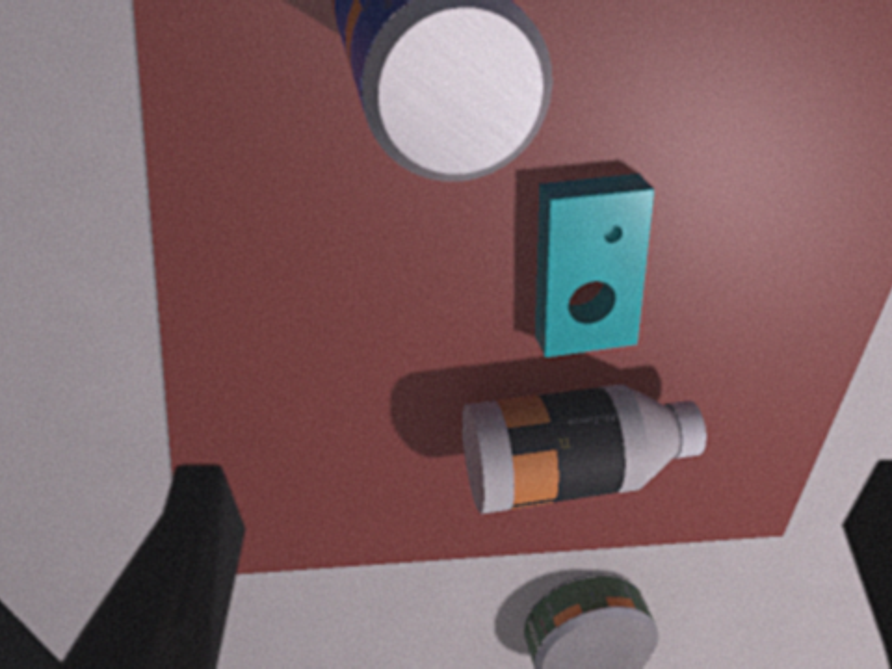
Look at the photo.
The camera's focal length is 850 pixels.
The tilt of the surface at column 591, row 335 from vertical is 90 degrees.
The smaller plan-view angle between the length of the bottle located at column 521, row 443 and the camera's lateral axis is 1 degree.
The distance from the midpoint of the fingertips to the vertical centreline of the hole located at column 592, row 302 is 0.157 m.
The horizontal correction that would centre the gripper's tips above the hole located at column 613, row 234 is 0.136 m.
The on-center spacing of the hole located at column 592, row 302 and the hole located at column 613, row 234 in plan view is 0.037 m.
